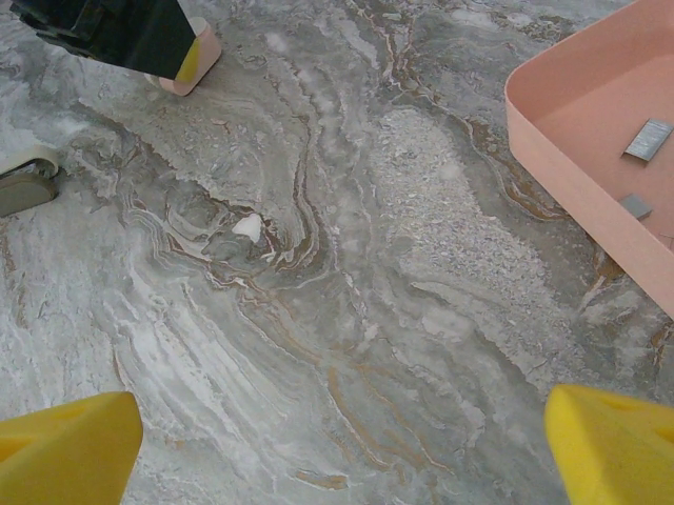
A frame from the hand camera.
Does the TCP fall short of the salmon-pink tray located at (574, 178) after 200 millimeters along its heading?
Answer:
No.
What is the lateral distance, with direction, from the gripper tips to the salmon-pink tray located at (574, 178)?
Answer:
For the salmon-pink tray located at (574, 178): 104 millimeters right.
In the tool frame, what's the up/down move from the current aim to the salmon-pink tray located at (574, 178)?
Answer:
24 millimeters up in the tool frame.
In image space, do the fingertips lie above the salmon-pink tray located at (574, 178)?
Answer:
No.
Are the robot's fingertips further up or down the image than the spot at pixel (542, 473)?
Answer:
The robot's fingertips are further up in the image.
